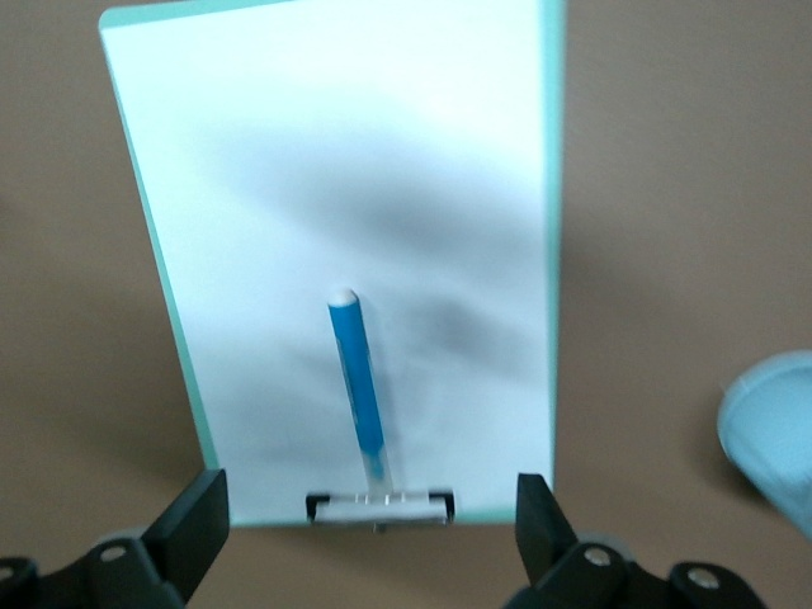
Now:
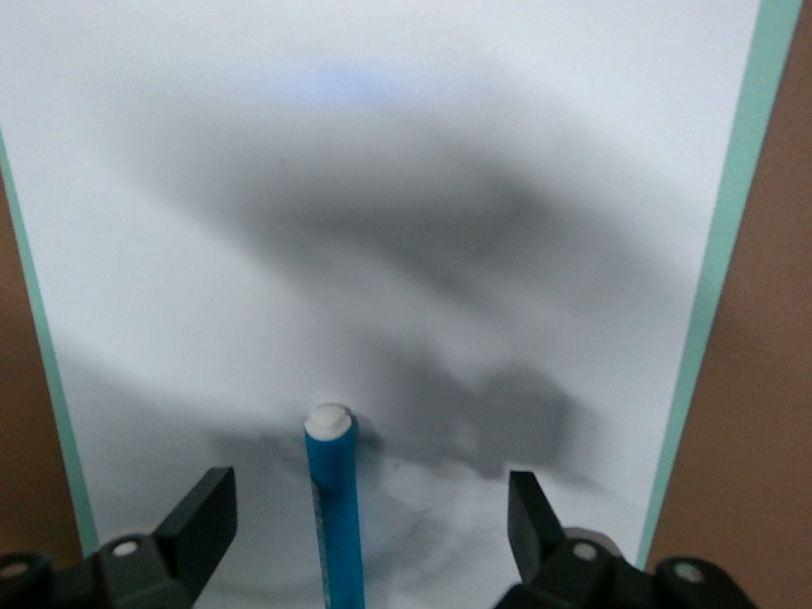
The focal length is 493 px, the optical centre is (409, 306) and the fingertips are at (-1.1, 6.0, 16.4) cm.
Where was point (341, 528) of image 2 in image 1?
[359, 368]
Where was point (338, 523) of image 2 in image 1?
[356, 365]
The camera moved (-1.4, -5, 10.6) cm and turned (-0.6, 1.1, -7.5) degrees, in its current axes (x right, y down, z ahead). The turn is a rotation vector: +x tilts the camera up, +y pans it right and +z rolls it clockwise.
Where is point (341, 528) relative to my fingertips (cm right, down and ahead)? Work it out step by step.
Same point in image 1: (359, 368)
Lens distortion: small
Without the rotation = (359, 368) rotated by (0.6, -1.1, 7.5) degrees = (342, 355)
Shift in y = 355 - 528 = -173 px
Pixels from centre = 355 - 306 = 49 px
Depth = (focal length · move down - pixels from centre · move ahead) / shift = (493 · (-5) - 49 · 10.6) / (-173) = (-2465 - 519.4) / (-173) = -2984.4 / (-173) = 17.3 cm
Right of the camera = (x - centre x) · depth / focal length = (341 - 409) · 17.3 / 493 = -2.4 cm
Down from the camera = (y - centre y) · depth / focal length = (528 - 306) · 17.3 / 493 = 7.8 cm
Offset = (right, down, depth) - fingertips = (-2.4, 7.8, 17.3) - (-1.1, 6.0, 16.4) = (-1.3, 1.8, 0.9) cm
Between the fingers? no
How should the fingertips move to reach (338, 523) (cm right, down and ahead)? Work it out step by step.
Same point in image 1: (356, 365)
Lens distortion: small
Without the rotation = (356, 365) rotated by (0.6, -1.1, 7.5) degrees = (340, 352)
Shift in y = 352 - 523 = -171 px
Pixels from centre = 352 - 306 = 46 px
Depth = (focal length · move down - pixels from centre · move ahead) / shift = (493 · (-5) - 46 · 10.6) / (-171) = (-2465 - 487.6) / (-171) = -2952.6 / (-171) = 17.3 cm
Right of the camera = (x - centre x) · depth / focal length = (338 - 409) · 17.3 / 493 = -2.5 cm
Down from the camera = (y - centre y) · depth / focal length = (523 - 306) · 17.3 / 493 = 7.6 cm
Offset = (right, down, depth) - fingertips = (-2.5, 7.6, 17.3) - (-1.1, 6.0, 16.4) = (-1.4, 1.6, 0.9) cm
Between the fingers? maybe
